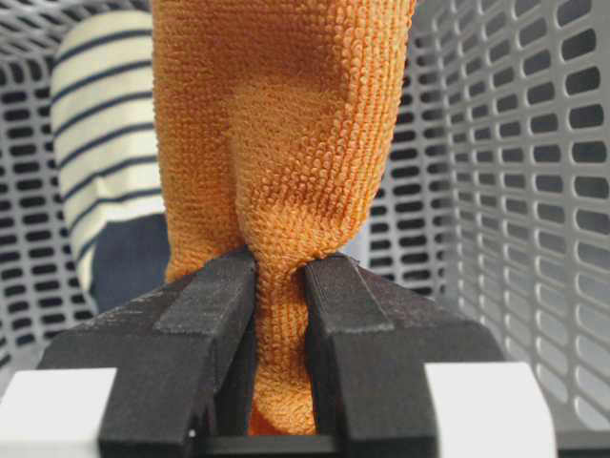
camera distance the surface at column 388, row 201 minus the surface at column 137, row 18: 121 mm
spatial distance the surface at column 137, row 18 to the surface at column 134, row 206: 116 mm
sensor-to-surface at column 59, row 121 distance: 375 mm
far object the surface at column 134, row 206 vs the surface at column 407, row 95: The surface at column 407, row 95
the surface at column 144, row 218 depth (from camera): 359 mm
range to the surface at column 119, row 242: 360 mm
